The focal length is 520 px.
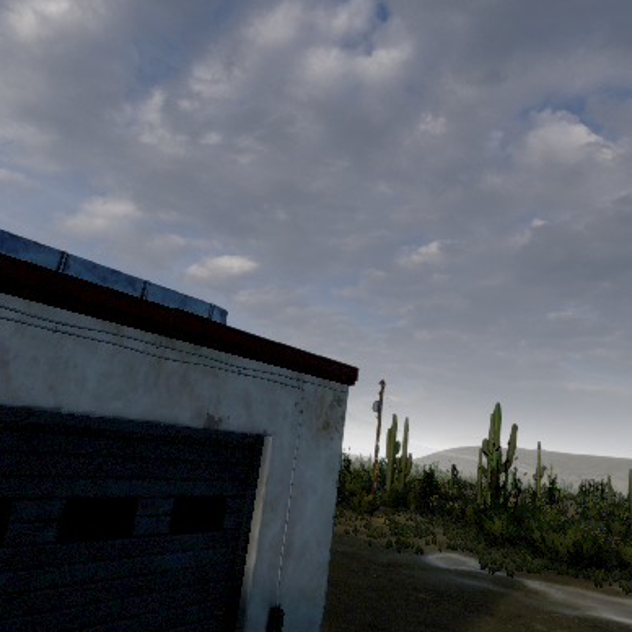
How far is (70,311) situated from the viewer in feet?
14.3

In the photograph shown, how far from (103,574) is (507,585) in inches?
644

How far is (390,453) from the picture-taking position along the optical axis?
44557 mm

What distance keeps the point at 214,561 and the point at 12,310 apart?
3263mm

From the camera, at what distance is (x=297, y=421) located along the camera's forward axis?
21.1 feet

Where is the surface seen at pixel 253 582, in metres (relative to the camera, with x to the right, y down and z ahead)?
(-0.65, 2.84, 5.77)

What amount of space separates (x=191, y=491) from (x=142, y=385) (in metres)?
1.31

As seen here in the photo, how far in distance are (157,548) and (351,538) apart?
782 inches

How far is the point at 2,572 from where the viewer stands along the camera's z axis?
4.08 m

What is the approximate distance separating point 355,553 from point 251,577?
14882mm

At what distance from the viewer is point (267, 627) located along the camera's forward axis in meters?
5.90

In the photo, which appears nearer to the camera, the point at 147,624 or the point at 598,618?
the point at 147,624

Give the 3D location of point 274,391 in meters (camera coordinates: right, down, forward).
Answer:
(-0.46, 0.87, 6.14)

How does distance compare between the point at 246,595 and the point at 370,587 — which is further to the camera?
the point at 370,587

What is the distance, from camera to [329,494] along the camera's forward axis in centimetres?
686

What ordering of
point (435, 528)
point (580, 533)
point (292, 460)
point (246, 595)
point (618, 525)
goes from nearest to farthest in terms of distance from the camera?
1. point (246, 595)
2. point (292, 460)
3. point (580, 533)
4. point (435, 528)
5. point (618, 525)

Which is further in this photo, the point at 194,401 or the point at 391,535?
the point at 391,535

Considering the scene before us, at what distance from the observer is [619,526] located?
38.5m

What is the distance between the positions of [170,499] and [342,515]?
84.1 feet

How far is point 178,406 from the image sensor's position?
511 cm

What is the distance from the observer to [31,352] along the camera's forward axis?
4.11m

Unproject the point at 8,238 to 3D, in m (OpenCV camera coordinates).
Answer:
(-2.95, -0.75, 5.16)

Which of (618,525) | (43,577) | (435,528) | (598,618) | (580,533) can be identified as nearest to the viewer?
(43,577)
